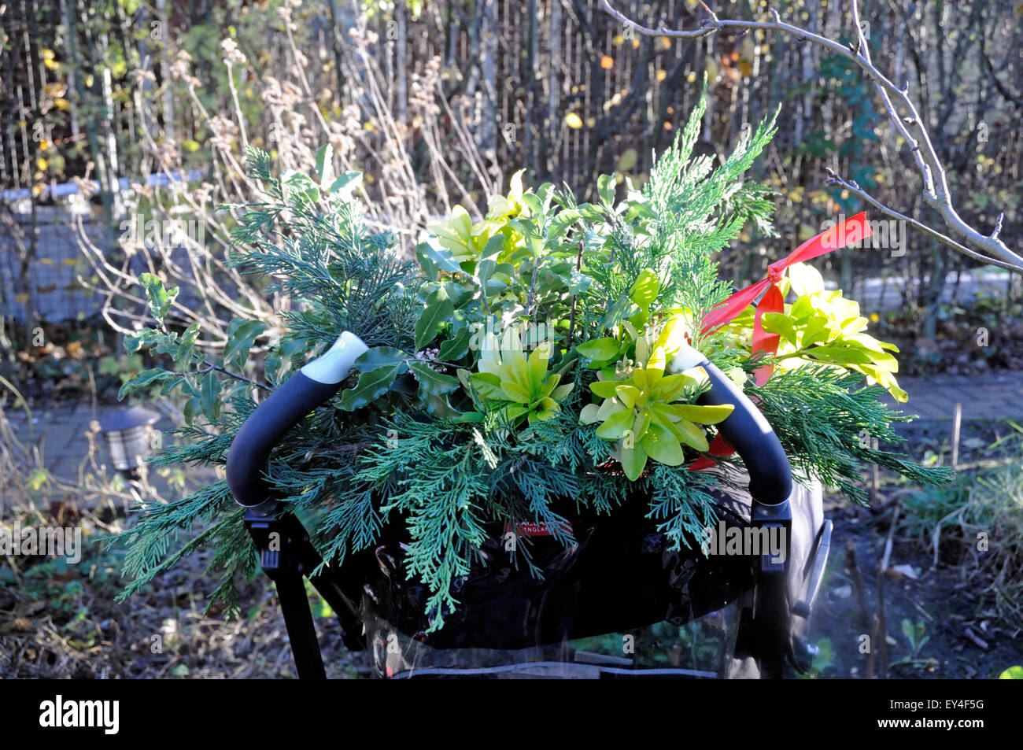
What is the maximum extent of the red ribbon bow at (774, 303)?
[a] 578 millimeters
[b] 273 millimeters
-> b
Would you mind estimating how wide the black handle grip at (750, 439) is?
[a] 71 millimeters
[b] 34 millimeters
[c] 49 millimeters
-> b
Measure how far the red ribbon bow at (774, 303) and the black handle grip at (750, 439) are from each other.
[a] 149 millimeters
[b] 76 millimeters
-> a
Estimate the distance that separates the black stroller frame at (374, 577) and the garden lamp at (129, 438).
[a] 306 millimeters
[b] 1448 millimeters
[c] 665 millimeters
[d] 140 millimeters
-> b
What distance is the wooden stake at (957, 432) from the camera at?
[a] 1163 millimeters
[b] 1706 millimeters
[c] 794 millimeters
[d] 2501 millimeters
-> d
